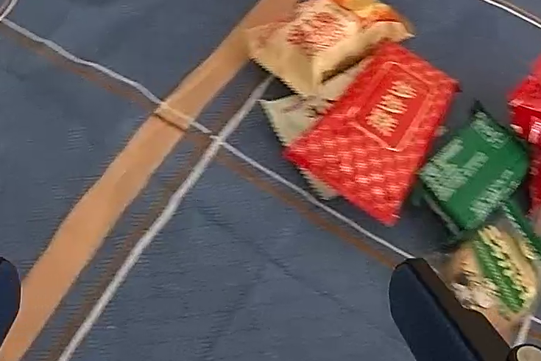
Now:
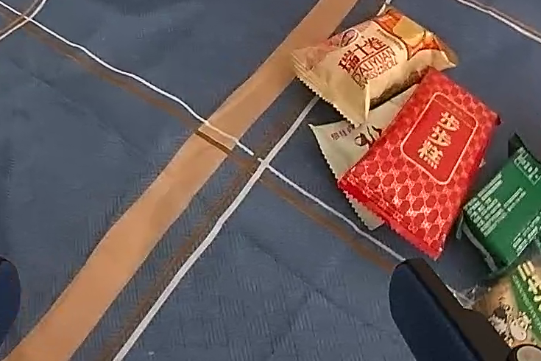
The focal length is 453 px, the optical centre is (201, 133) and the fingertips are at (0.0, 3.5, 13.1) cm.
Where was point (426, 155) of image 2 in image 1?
[376, 122]
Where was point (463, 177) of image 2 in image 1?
[418, 143]
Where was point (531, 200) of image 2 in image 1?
[493, 165]
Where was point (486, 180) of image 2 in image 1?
[442, 146]
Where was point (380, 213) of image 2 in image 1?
[330, 181]
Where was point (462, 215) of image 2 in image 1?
[418, 181]
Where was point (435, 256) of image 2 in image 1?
[391, 224]
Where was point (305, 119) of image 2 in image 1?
[260, 96]
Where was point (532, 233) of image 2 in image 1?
[494, 198]
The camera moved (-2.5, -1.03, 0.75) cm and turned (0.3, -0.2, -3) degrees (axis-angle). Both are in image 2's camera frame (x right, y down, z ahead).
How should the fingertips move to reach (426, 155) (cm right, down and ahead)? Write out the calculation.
Match in image 1: (376, 122)
Lens distortion: too large to triangulate
Depth ≈ 21.5 cm
Right of the camera ≈ 11.7 cm
Down from the camera ≈ 1.1 cm
From the fingertips = (right, down, depth) - fingertips = (11.7, 1.1, 21.5) - (0.0, 3.5, 13.1) = (11.7, -2.4, 8.4) cm
Between the fingers? no
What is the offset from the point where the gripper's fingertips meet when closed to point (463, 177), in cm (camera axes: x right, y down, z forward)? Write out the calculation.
Match in image 1: (418, 143)
Lens distortion: too large to triangulate
Depth ≈ 21.0 cm
Right of the camera ≈ 13.9 cm
Down from the camera ≈ 2.3 cm
From the fingertips = (right, down, depth) - fingertips = (13.9, 2.3, 21.0) - (0.0, 3.5, 13.1) = (13.9, -1.2, 7.9) cm
Between the fingers? no
